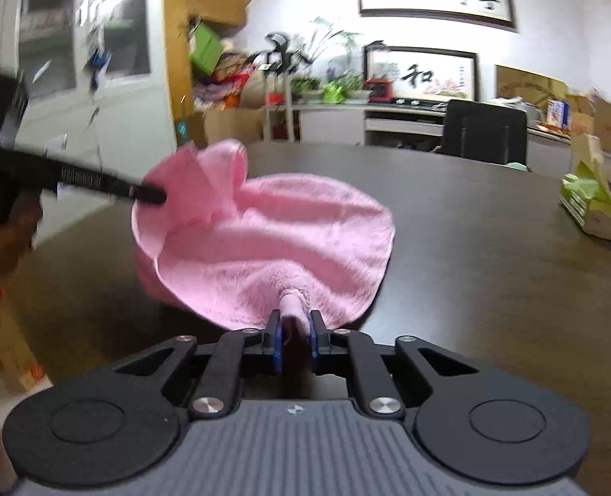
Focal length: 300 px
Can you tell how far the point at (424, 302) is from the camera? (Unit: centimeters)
22.3
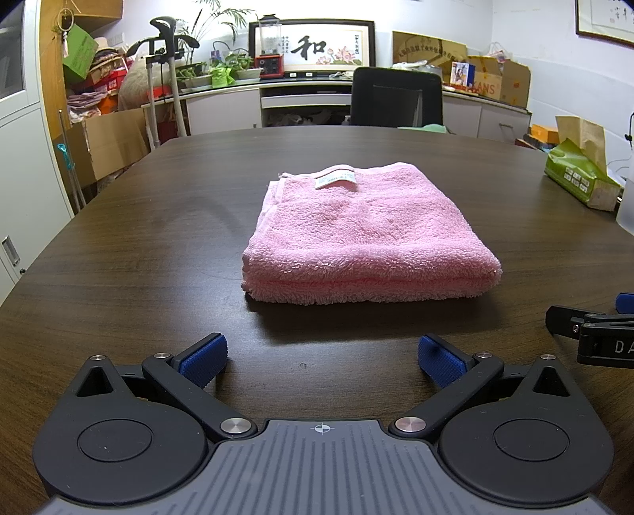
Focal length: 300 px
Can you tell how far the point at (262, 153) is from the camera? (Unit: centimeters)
44.1
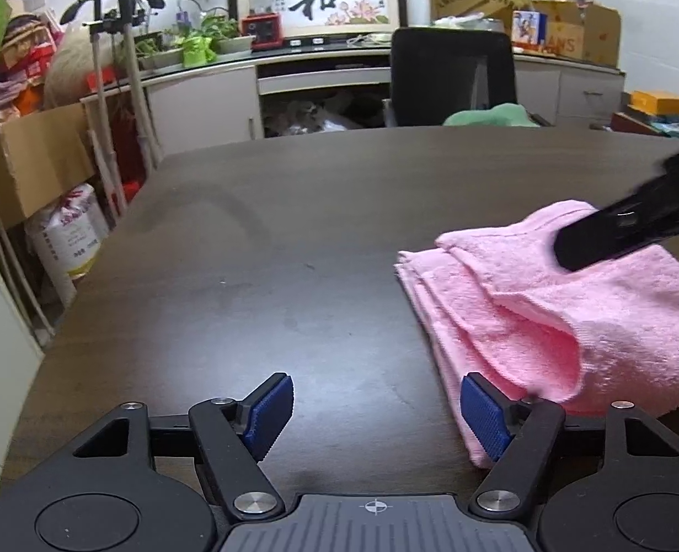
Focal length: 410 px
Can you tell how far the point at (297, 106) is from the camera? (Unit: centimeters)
161.2
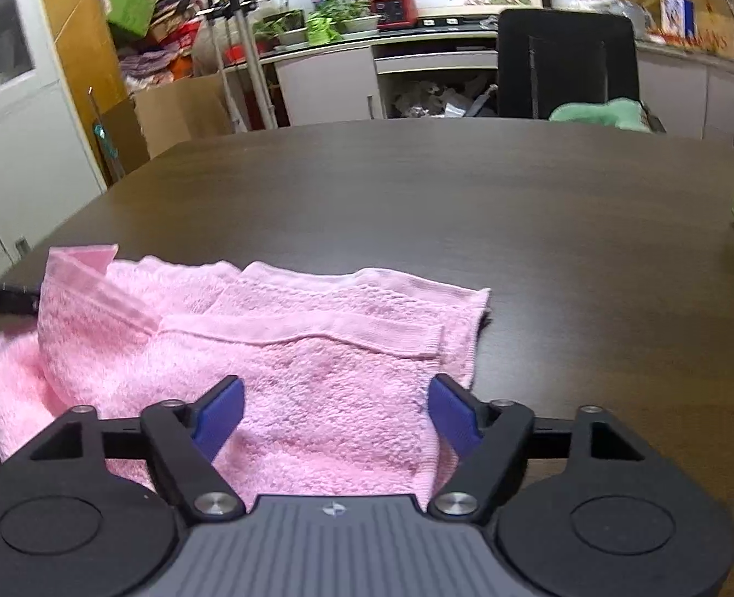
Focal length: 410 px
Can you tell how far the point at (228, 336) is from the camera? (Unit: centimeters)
21.0
